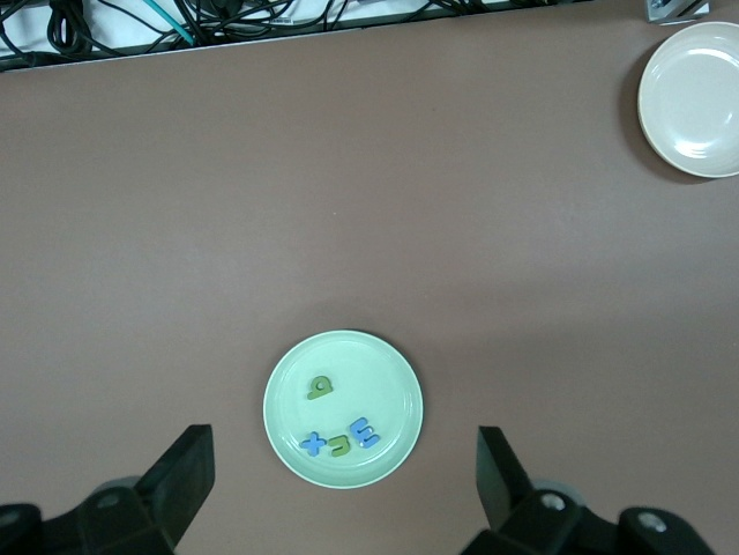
Q: distance camera the spot at pixel x=194, y=406
Tell me briefly.
A: 58.4cm.
Q: how far away is the spot at pixel x=446, y=103 from the camera in this shot
Answer in a sentence.
A: Its depth is about 59.3cm.
Q: what is distance of the spot at pixel x=295, y=36 to the camera
Answer in a sentence.
A: The spot at pixel x=295, y=36 sits about 58.9cm away.
Q: Depth estimate for the spot at pixel x=295, y=231, please. Tell me briefly.
A: 58.7cm.
Q: please estimate depth for the spot at pixel x=116, y=317
Answer in a sentence.
A: It's roughly 58.2cm from the lens.
Q: How far is the spot at pixel x=398, y=105 from where the picture was taken? Answer in a sentence.
A: It's 59.1cm away.
Q: Depth reading at the spot at pixel x=611, y=423? Answer in a sentence.
A: I'd estimate 59.5cm.
